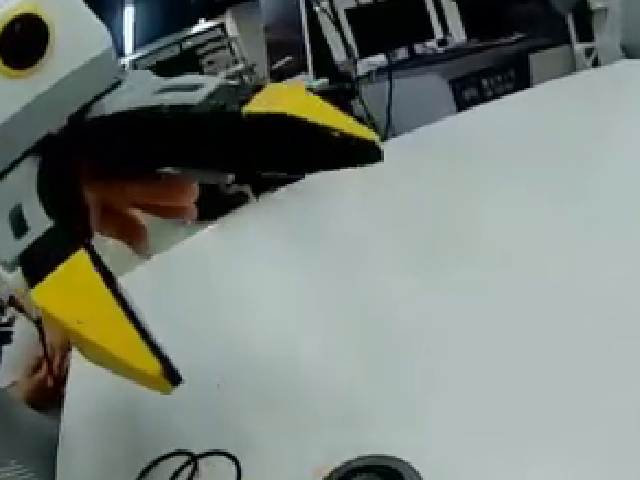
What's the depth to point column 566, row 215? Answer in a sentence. The camera is 29.5 centimeters from point column 566, row 215.
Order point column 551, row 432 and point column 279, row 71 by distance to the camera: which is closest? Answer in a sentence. It looks like point column 551, row 432 is nearer.
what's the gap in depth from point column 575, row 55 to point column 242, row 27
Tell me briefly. 334.5 centimeters, approximately.
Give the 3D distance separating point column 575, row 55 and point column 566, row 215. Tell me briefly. Looks like 235.4 centimeters.
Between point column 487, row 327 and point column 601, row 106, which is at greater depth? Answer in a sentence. I'd go with point column 601, row 106.
